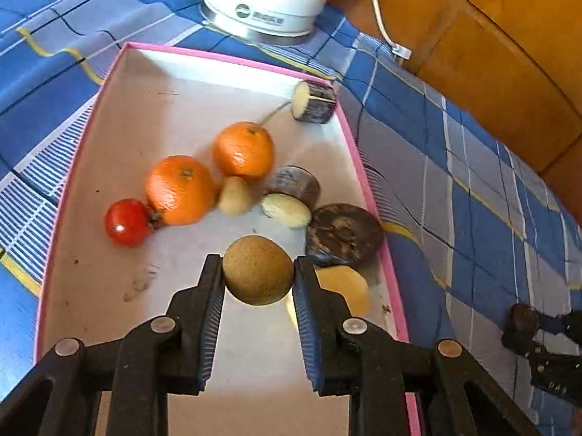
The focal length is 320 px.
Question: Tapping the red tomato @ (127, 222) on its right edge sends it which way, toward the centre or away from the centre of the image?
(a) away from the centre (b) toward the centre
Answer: (a) away from the centre

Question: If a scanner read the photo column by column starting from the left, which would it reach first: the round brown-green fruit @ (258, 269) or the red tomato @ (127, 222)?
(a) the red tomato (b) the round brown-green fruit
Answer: (a) the red tomato

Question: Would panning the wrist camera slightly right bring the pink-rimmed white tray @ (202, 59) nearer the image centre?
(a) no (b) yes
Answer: (a) no

